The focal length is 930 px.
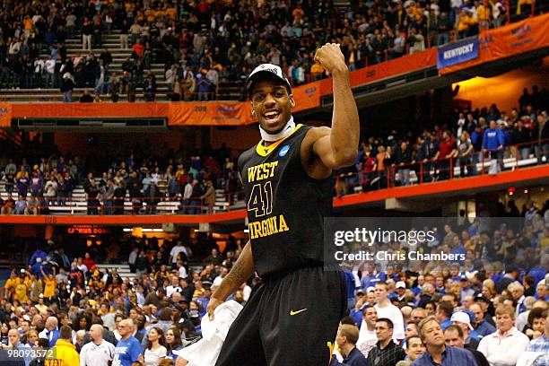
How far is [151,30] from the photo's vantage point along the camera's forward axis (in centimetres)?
3475

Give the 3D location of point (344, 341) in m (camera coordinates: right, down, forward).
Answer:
(0.62, 1.39, 8.19)

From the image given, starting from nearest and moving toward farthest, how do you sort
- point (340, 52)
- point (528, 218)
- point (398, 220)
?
point (340, 52), point (528, 218), point (398, 220)

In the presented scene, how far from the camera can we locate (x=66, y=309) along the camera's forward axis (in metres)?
21.5

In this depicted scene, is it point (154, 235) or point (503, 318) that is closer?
point (503, 318)

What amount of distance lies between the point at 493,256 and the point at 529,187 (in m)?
8.34

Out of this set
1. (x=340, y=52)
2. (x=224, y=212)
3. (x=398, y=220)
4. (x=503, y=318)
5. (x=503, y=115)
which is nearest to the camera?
(x=340, y=52)

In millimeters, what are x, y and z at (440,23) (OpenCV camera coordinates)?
(4453, -4261, 24984)

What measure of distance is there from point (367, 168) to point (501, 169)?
4.97 metres

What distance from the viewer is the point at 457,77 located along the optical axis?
2544cm

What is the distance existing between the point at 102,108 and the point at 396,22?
1117 cm

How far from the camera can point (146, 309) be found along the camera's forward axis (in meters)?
15.0

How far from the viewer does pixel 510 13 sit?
22.7 meters

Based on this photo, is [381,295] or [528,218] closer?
[381,295]

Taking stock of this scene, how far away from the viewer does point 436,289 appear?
12.4 m

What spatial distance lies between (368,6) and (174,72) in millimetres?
7099

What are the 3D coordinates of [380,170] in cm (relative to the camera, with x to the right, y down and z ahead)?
(277, -32, 2434)

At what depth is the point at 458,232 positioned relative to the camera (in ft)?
50.0

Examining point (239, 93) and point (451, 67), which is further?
point (239, 93)

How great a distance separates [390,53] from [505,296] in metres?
17.4

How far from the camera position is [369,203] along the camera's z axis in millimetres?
24578

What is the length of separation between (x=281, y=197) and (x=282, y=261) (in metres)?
0.29

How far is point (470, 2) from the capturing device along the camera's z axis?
24.2 m
